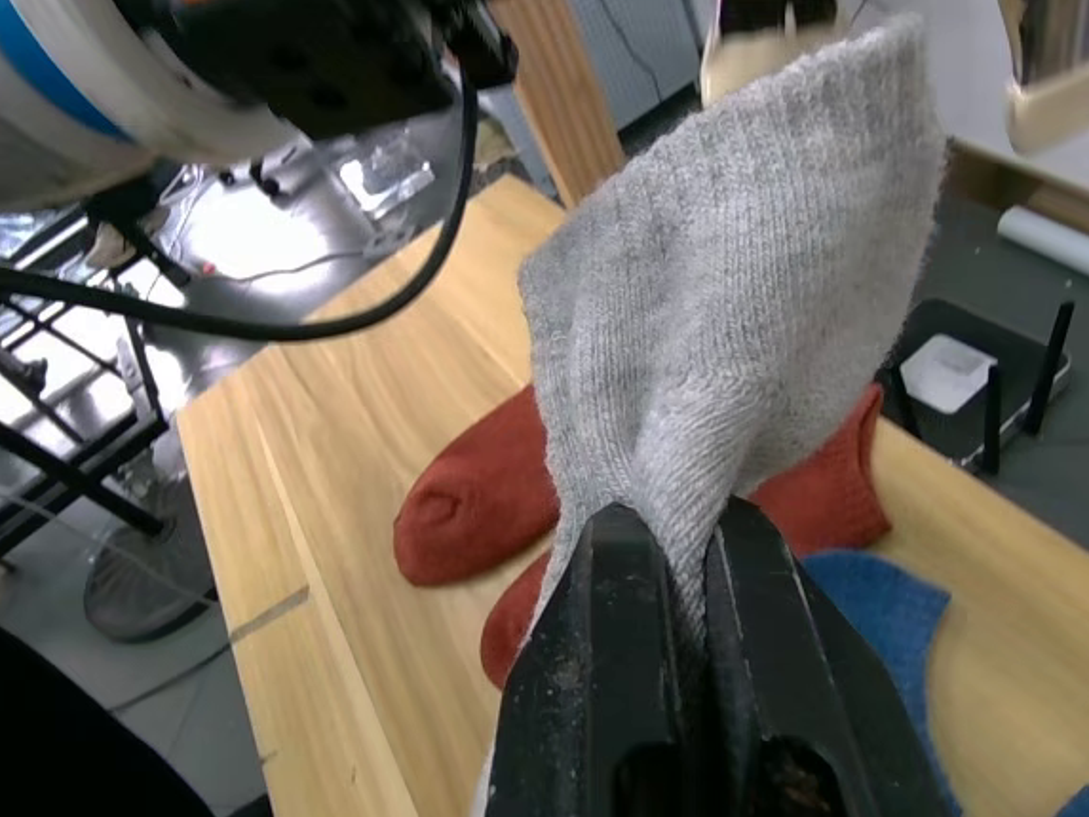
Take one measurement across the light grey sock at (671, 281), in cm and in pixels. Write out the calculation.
Physical span ≈ 4.8 cm
Edges: (566, 220), (859, 392)
Span in pixels = √((859 − 566)² + (392 − 220)²) = 340 px
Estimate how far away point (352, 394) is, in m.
0.455
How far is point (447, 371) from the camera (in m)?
0.434
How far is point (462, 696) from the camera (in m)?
0.304
